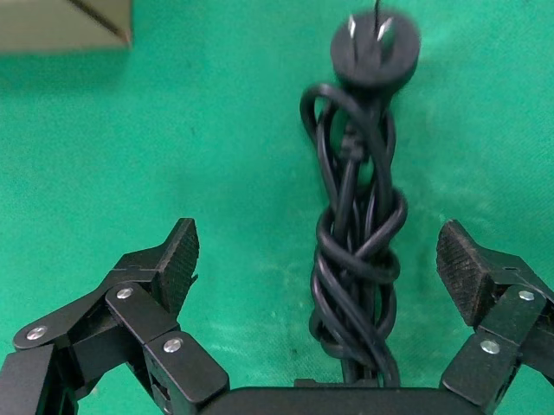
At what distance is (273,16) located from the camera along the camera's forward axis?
7.35 inches

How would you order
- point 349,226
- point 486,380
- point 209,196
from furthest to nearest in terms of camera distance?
point 209,196
point 349,226
point 486,380

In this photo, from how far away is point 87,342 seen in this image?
0.10 metres

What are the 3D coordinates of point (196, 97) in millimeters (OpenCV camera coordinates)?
(-41, -57, 197)

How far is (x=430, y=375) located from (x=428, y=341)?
1.7cm

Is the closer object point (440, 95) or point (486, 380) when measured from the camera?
point (486, 380)

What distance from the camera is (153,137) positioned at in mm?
203

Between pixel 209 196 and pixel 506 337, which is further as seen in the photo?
pixel 209 196

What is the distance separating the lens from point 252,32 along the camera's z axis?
0.621ft

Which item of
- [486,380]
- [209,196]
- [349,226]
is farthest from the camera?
[209,196]

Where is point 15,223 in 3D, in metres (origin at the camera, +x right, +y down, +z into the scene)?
(-0.152, 0.009, 0.224)

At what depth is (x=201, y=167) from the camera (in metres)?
0.20

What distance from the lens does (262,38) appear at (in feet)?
0.62

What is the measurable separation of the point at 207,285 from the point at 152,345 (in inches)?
4.37

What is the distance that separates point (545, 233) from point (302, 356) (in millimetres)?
126

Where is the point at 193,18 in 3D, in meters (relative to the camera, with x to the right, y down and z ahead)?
(-0.043, -0.098, 0.197)

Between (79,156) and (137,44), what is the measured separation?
0.226 ft

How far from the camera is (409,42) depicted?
0.14 metres

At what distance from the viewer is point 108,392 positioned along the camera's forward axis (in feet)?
0.70

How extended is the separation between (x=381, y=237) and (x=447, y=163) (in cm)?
5.3

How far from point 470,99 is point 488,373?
0.13 m

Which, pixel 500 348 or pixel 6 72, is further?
pixel 6 72

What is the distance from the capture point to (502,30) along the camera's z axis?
0.16 meters
